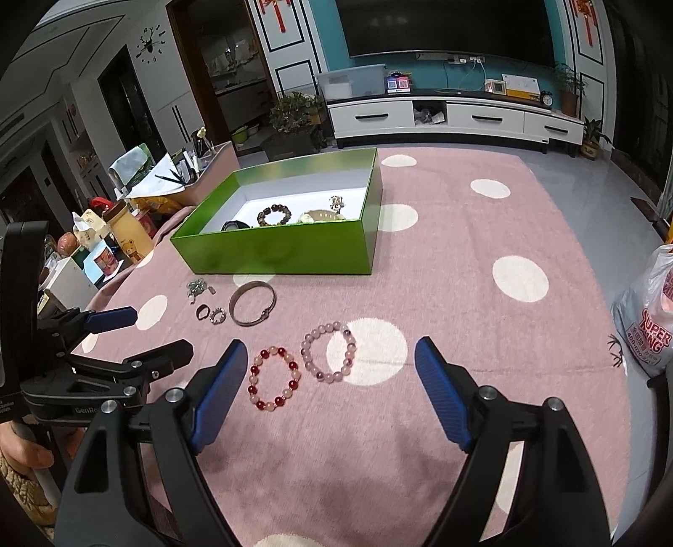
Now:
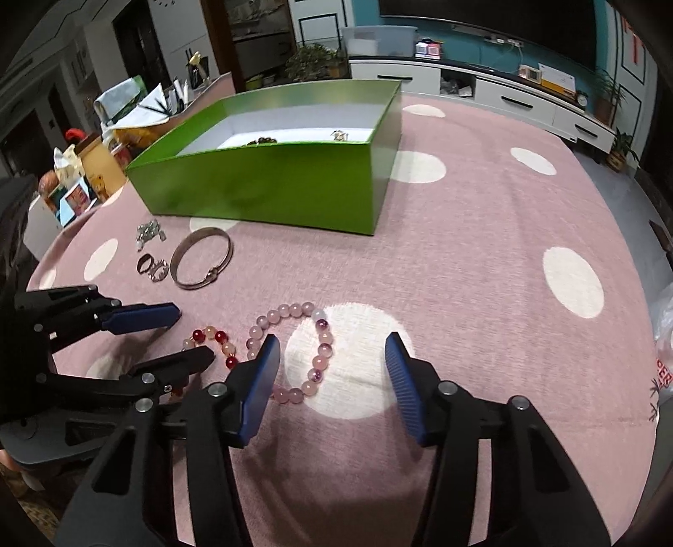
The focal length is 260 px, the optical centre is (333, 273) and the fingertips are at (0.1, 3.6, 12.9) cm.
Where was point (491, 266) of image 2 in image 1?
[452, 281]
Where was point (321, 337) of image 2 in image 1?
[348, 340]
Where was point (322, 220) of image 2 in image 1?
[334, 268]
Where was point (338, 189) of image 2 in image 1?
[344, 248]
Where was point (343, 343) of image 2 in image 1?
[362, 342]
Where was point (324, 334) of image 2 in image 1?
[350, 338]
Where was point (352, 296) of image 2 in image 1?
[363, 314]
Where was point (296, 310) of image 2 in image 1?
[329, 327]
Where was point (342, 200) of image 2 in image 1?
[348, 254]
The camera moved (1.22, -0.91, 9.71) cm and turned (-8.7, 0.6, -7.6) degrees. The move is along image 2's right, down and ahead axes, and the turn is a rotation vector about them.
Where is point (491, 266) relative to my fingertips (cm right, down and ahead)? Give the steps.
Same point in image 1: (452, 281)
Lens distortion: too large to triangulate
Estimated depth ≈ 16.1 cm
Right of the camera ≈ 11.3 cm
Down from the camera ≈ -0.5 cm
From the fingertips = (right, down, depth) - fingertips = (11.3, -0.5, 16.1) - (0.1, 3.6, 12.9) = (11.2, -4.1, 3.2) cm
Between the fingers? no
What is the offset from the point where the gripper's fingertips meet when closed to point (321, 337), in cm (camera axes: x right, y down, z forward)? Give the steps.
Same point in image 1: (348, 340)
Lens distortion: small
Corrected for the turn = (348, 340) rotated by (8.7, -0.6, 7.6) degrees = (339, 300)
Shift in y = 300 - 337 = -37 px
Pixels from centre = 300 - 273 = 27 px
Depth = (focal length · move down - pixels from centre · move ahead) / shift = (260 · (-0.91) - 27 · 9.71) / (-37) = (-236.6 - 262.17) / (-37) = -498.77 / (-37) = 13.5 cm
Right of the camera = (x - centre x) · depth / focal length = (321 - 333) · 13.5 / 260 = -0.6 cm
Down from the camera = (y - centre y) · depth / focal length = (337 - 273) · 13.5 / 260 = 3.3 cm
From the fingertips = (right, down, depth) - fingertips = (-0.6, 3.3, 13.5) - (0.1, 3.6, 12.9) = (-0.7, -0.3, 0.6) cm
Between the fingers? maybe
